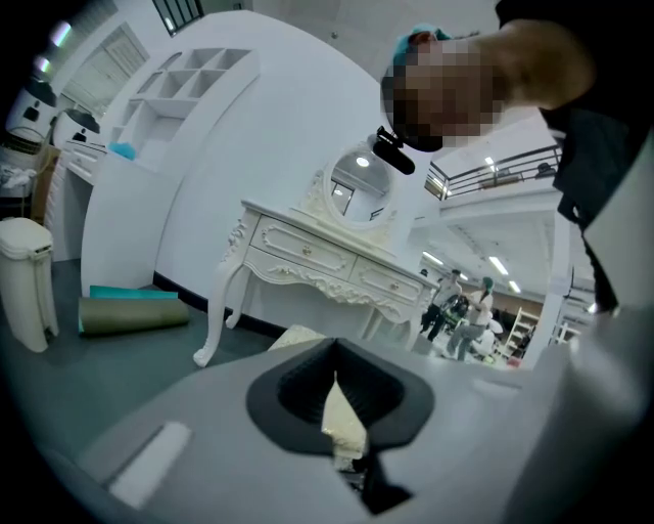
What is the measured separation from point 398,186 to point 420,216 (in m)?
2.965

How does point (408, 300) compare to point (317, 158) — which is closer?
point (408, 300)

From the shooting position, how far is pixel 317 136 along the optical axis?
0.878 meters

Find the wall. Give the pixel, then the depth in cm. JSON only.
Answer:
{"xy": [205, 155], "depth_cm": 73.8}

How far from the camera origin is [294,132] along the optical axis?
845mm

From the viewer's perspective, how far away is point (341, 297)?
60.6cm

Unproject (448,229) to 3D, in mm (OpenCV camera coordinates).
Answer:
(2914, -800, 3209)

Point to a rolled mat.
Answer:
(134, 312)

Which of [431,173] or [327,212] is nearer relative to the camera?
[327,212]

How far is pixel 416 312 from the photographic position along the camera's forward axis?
0.699 meters

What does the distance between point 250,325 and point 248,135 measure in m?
1.280

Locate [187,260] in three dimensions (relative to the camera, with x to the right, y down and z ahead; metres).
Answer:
(-0.938, -0.012, 0.809)

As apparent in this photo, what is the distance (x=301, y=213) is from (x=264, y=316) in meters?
0.707

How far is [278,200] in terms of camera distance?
2.911ft

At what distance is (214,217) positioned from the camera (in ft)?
2.680

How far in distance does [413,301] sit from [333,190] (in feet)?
2.636

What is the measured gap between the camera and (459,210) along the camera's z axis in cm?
252.6

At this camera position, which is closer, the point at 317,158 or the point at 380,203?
the point at 317,158

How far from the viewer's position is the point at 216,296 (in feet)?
1.626

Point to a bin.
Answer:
(26, 281)
